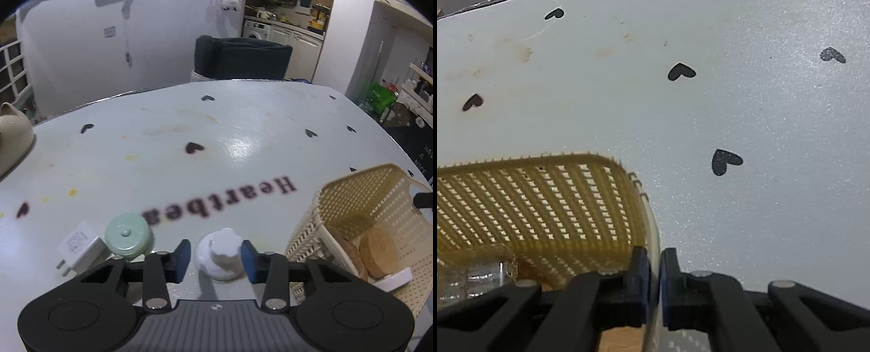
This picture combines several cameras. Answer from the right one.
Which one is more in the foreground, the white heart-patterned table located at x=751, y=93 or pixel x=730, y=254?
pixel x=730, y=254
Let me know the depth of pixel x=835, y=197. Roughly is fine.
approx. 26 centimetres
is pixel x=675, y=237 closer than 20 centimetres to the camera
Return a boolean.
false
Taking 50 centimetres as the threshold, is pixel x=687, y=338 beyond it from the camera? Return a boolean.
false
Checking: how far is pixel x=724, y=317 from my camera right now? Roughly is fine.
approx. 7 centimetres
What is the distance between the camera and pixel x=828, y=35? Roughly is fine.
approx. 37 centimetres
